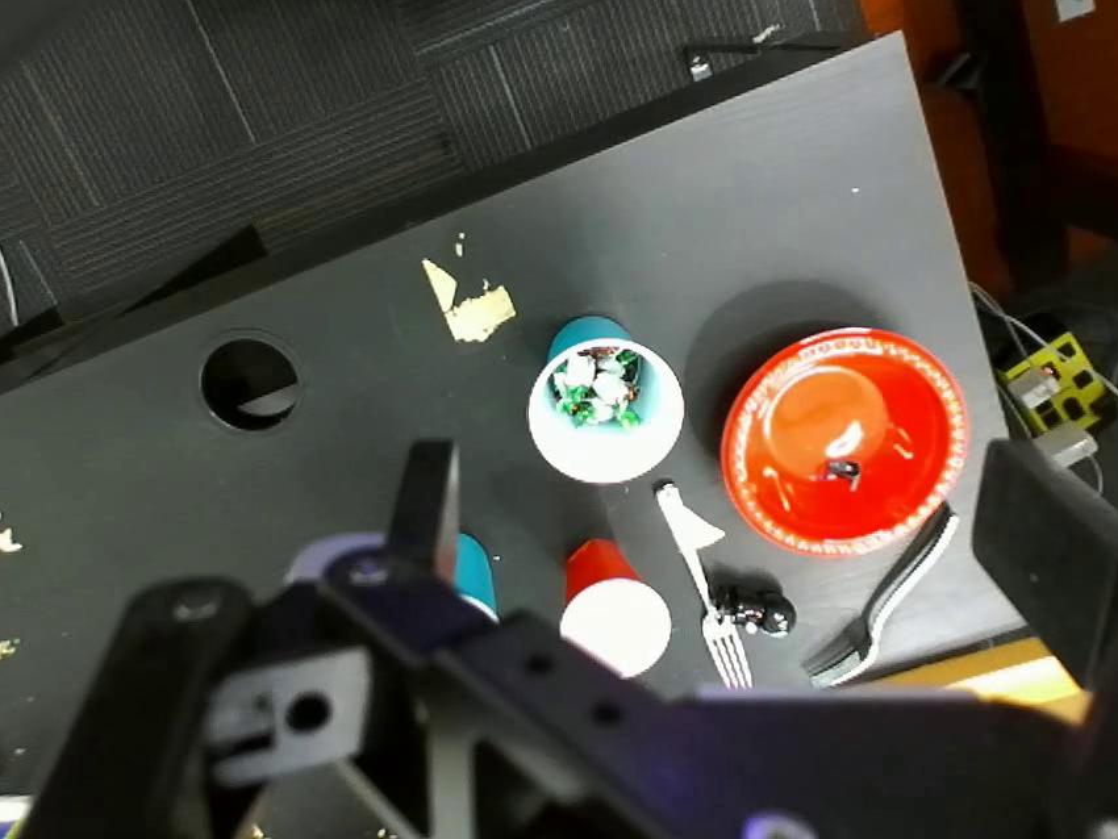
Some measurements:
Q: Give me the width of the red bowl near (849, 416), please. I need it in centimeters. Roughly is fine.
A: 18 centimeters
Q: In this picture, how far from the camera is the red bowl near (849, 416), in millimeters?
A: 754 millimeters
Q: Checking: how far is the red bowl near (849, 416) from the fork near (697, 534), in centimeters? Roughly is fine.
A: 15 centimeters
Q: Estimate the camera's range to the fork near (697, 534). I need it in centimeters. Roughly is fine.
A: 77 centimeters
